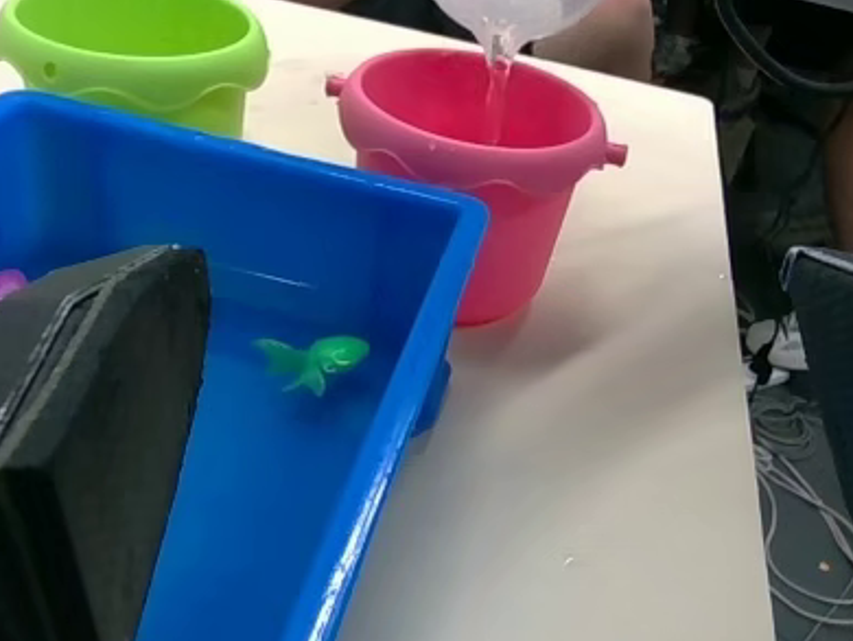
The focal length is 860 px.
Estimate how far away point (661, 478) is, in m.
0.317
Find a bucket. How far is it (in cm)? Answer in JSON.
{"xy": [484, 152], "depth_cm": 31.6}
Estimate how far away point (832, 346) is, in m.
0.088
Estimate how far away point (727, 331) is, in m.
0.402
